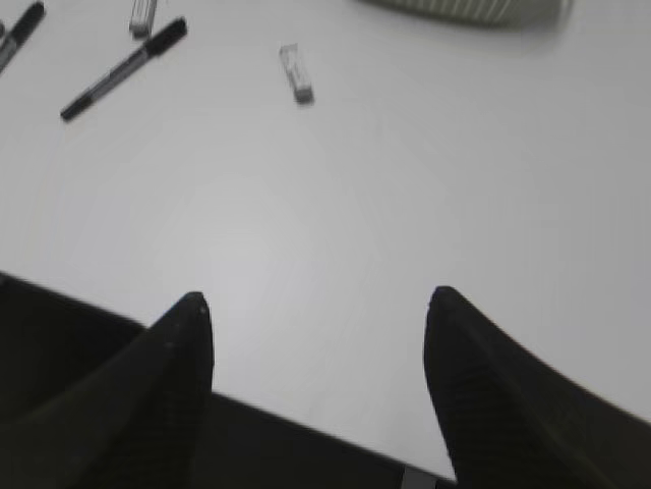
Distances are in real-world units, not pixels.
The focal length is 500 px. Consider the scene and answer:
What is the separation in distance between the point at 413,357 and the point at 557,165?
201 millimetres

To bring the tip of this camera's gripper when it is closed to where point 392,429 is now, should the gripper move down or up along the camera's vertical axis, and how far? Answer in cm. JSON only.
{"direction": "down", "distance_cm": 10.1}

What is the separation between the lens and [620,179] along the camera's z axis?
401mm

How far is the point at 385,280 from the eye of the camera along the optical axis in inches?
14.03

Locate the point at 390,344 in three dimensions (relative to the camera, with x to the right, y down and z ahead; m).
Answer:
(0.042, 0.080, 0.335)

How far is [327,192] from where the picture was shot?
1.276 ft

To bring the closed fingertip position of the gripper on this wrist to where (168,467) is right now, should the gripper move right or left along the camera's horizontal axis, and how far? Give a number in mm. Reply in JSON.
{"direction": "left", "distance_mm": 27}

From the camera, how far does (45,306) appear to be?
34.7cm

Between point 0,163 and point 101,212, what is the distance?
96 mm

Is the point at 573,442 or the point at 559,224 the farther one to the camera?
the point at 559,224

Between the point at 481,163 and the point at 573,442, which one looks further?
the point at 481,163

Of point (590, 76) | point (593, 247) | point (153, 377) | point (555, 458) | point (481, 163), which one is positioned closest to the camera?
point (555, 458)

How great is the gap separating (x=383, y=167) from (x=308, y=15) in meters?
0.180

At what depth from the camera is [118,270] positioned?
0.355 metres

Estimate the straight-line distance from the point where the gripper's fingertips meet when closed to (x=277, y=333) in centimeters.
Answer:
22.4

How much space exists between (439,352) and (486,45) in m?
0.423

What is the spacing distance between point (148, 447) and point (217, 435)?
25.8cm

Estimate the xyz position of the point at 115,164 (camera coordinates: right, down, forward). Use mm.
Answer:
(-167, -48, 395)

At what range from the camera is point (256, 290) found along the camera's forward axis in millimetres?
351

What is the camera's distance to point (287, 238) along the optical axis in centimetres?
36.9

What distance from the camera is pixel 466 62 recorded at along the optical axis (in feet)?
1.491

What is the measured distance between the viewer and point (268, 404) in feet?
1.038

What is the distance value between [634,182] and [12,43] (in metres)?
0.537

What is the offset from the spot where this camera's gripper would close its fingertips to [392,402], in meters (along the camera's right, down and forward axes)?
(0.042, 0.087, 0.198)

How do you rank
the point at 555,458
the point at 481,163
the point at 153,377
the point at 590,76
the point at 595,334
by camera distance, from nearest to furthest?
1. the point at 555,458
2. the point at 153,377
3. the point at 595,334
4. the point at 481,163
5. the point at 590,76

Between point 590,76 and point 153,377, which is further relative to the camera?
point 590,76

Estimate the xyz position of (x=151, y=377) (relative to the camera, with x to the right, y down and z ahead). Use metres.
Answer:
(-0.029, 0.025, 0.081)
